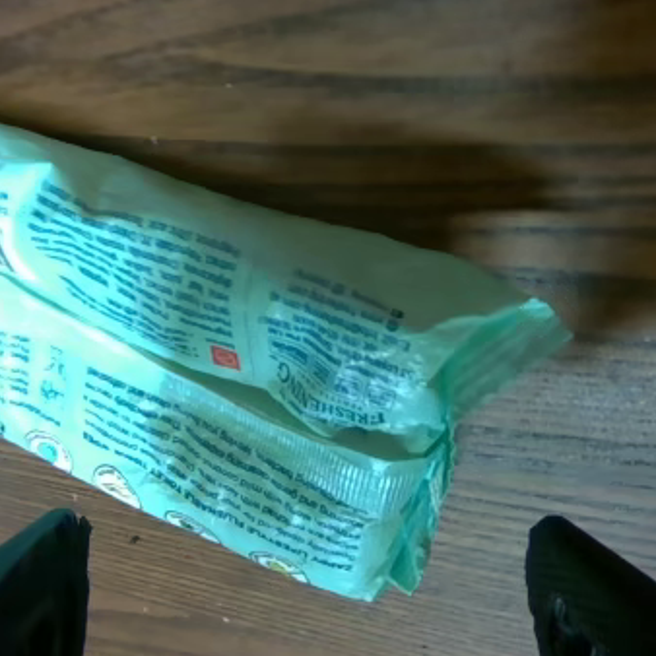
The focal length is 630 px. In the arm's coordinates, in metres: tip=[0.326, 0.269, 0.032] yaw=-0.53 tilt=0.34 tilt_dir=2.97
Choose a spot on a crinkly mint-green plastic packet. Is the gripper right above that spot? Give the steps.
Crinkly mint-green plastic packet: at (228, 354)
Spot straight below the gripper: (340, 505)
Error right in the picture ≈ -0.021 m
Error up in the picture ≈ 0.022 m
Picture right, in the arm's axes = (cos(yaw), sin(yaw)) = (cos(-0.53), sin(-0.53)) = (0.863, -0.506)
Picture up, in the arm's axes = (-sin(yaw), cos(yaw)) = (0.506, 0.863)
Move = error right × picture right + error up × picture up = -0.021 × (0.863, -0.506) + 0.022 × (0.506, 0.863) = (-0.007, 0.030) m
Goal = tip + move = (0.326, 0.269) + (-0.007, 0.030) = (0.319, 0.299) m
Distance to move = √((-0.007)² + 0.030²) = 0.031 m
Lined up (within 0.02 m)? 0.031 ≥ 0.02, so no
